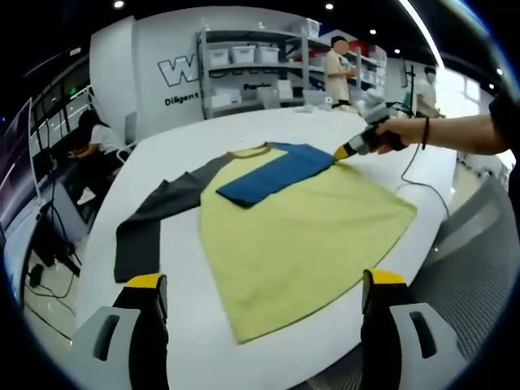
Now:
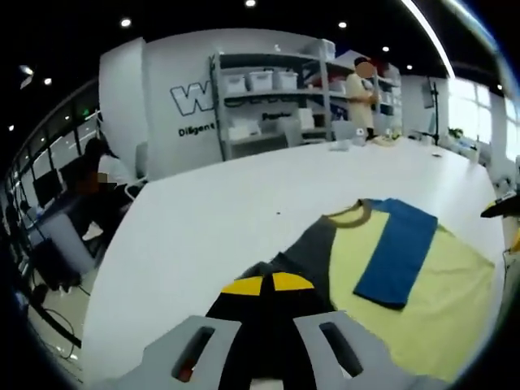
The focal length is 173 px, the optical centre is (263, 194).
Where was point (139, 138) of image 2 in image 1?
[128, 109]
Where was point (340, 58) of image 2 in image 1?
[324, 37]
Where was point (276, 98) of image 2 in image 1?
[258, 70]
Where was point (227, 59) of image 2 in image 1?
[213, 35]
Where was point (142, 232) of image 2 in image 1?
[145, 162]
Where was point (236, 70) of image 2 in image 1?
[221, 44]
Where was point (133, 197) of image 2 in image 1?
[124, 161]
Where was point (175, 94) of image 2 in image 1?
[163, 67]
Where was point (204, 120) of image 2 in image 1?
[189, 90]
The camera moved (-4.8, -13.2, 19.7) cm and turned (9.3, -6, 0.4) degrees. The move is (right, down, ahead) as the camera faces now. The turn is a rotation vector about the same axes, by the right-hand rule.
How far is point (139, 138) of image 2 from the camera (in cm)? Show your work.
In image 1: (128, 109)
Lens distortion: too large to triangulate
Estimated depth ≈ 165.3 cm
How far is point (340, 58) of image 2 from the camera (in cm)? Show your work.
In image 1: (324, 37)
Lens distortion: too large to triangulate
Estimated depth ≈ 247.2 cm
